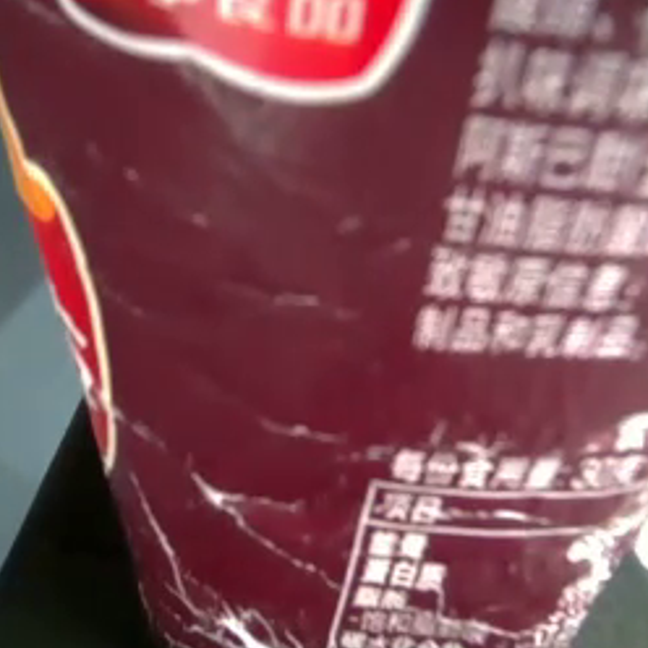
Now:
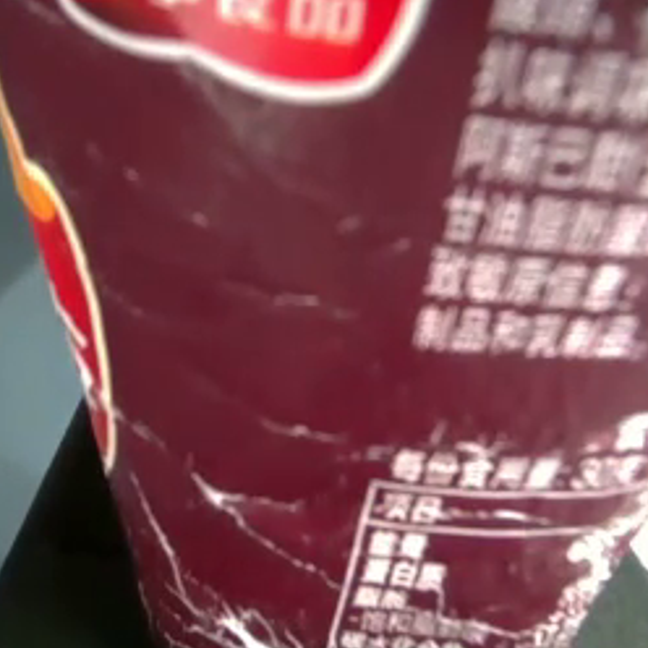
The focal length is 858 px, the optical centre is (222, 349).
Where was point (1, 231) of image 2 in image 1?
[8, 254]
